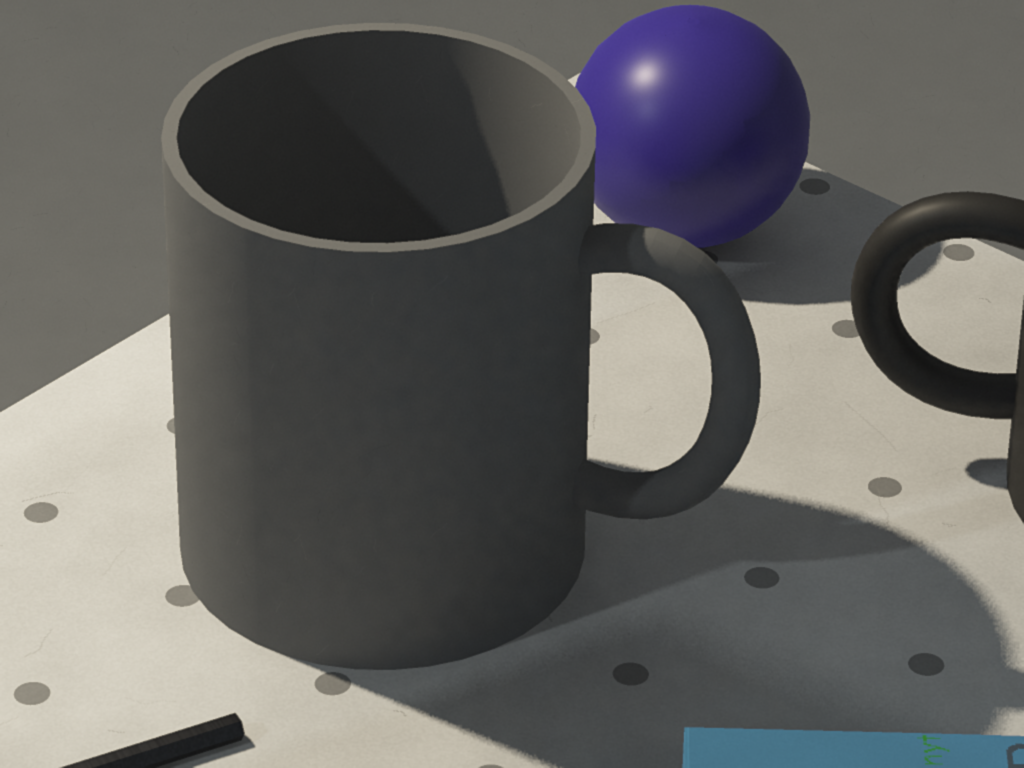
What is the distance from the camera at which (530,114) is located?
2.737 ft

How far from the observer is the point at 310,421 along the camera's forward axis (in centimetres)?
79.6

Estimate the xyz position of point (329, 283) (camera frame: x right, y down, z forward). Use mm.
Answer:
(-35, -19, 776)

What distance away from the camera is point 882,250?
0.858m

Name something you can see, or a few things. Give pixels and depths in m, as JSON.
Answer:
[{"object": "ball", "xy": [695, 123], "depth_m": 0.921}]

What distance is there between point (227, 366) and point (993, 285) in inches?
8.85

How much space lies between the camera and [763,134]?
927 mm

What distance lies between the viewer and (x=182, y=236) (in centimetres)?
79.7

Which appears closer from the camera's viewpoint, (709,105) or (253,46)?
(253,46)

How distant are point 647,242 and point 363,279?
2.40 inches

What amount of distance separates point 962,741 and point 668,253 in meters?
0.111

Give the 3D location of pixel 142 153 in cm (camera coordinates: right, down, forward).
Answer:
(-24.8, -15.5, 272.9)

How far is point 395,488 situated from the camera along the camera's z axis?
0.804 m

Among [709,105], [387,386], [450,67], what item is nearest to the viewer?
[387,386]

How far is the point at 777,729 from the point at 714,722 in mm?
13

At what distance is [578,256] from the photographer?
803 millimetres

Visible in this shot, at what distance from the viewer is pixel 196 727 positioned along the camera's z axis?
2.647 feet

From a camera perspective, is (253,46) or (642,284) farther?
(642,284)
